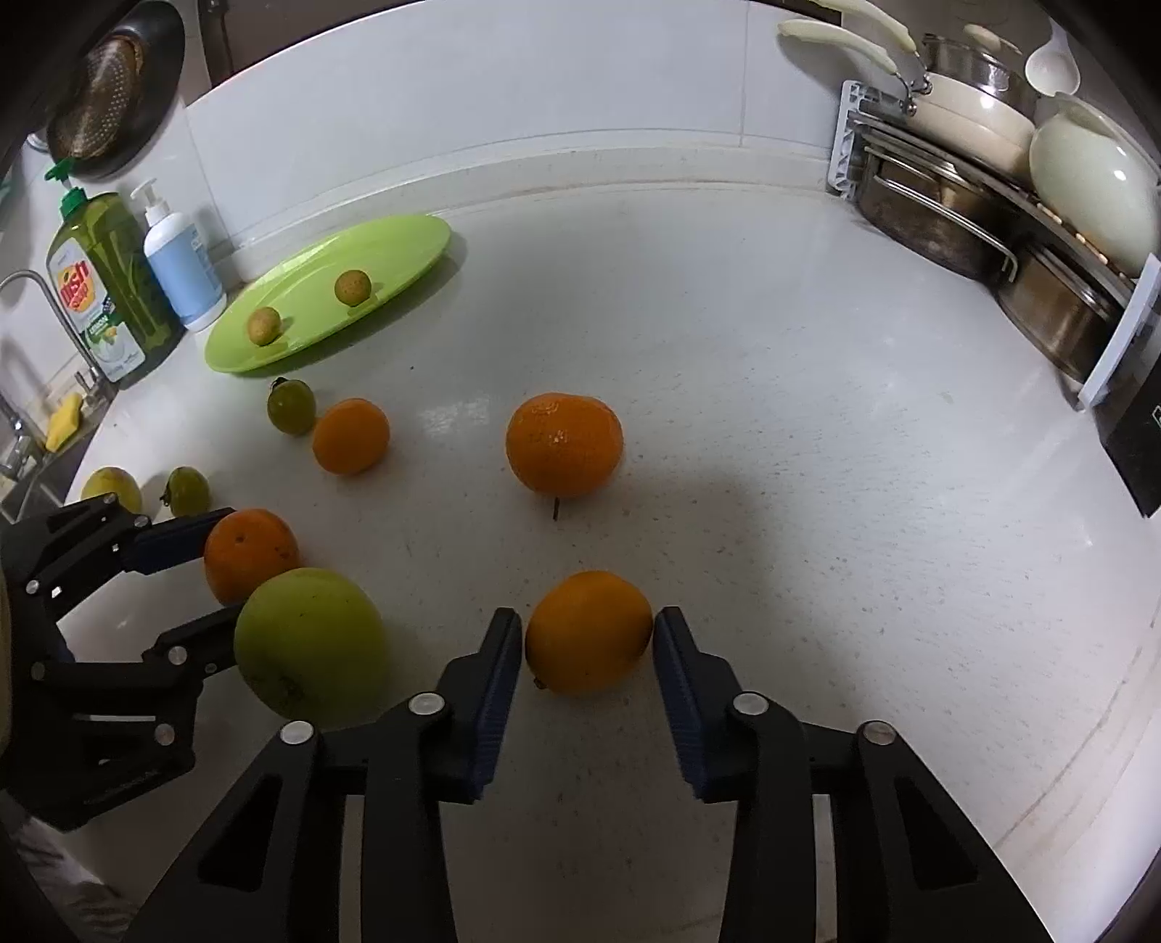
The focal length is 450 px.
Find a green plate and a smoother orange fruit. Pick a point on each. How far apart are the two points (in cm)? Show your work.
Green plate: pixel (392, 250), depth ≈ 30.4 cm
Smoother orange fruit: pixel (590, 629), depth ≈ 10.5 cm
Gap in the image plane ≈ 28.4 cm
Depth gap = 30.4 − 10.5 = 19.9 cm
Distance = √(gap in the image plane² + depth gap²) = √(28.4² + 19.9²) = 34.7 cm
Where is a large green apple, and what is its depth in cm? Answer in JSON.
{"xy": [308, 636], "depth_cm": 9.6}
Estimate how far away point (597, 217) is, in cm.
32.9
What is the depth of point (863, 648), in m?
0.13
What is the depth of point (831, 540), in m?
0.15
